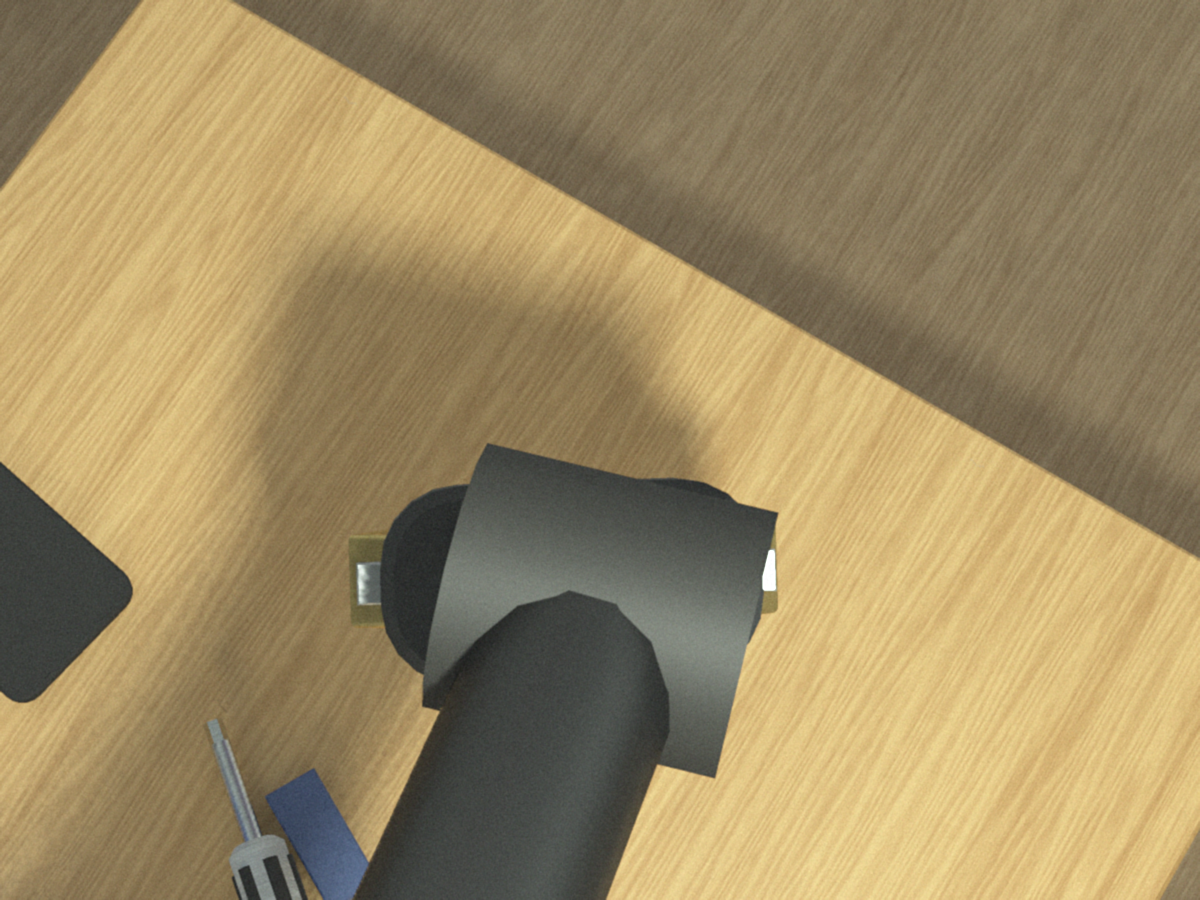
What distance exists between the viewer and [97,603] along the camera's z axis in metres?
1.25

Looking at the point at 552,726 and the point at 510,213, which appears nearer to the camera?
the point at 552,726

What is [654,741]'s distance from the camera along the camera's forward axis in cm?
64.7

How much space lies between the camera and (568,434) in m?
1.28

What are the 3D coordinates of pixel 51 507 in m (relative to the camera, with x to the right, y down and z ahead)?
(-0.235, 0.025, 1.262)

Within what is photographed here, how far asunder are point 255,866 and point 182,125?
1.129 ft

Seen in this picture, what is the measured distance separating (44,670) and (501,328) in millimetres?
247

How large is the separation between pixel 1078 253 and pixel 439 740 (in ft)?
5.81

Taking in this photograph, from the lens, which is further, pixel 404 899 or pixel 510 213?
pixel 510 213

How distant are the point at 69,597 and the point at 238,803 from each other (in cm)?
11.8

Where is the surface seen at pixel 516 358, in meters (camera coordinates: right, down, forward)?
(-0.037, -0.040, 1.293)

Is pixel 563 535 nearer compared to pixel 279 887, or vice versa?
pixel 563 535

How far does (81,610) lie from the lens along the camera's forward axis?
1246 mm

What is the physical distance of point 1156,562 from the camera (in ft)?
4.16

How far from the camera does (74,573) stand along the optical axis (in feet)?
4.10

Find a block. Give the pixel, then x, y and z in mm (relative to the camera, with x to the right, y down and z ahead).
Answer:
(319, 836), at (-115, 159, 1213)

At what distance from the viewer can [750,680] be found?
1248mm

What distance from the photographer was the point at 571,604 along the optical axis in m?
0.65
